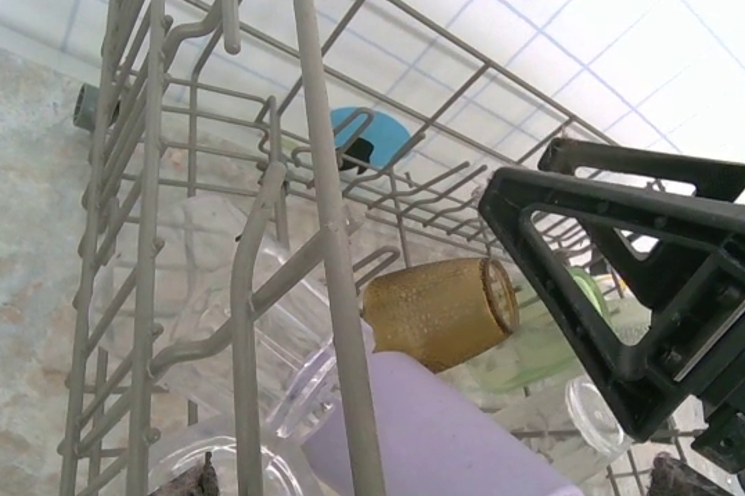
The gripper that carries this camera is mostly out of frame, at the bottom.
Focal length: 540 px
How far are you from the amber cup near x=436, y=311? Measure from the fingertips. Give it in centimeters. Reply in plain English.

Distance is 22.5cm.

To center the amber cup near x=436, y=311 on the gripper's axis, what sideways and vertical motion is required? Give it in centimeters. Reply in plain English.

Shift 0.3cm to the right and 7.7cm down.

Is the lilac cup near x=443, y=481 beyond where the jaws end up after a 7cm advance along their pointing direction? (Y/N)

Y

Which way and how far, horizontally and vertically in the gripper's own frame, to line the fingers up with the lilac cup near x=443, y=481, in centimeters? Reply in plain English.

Shift 0.5cm to the right and 9.2cm down.

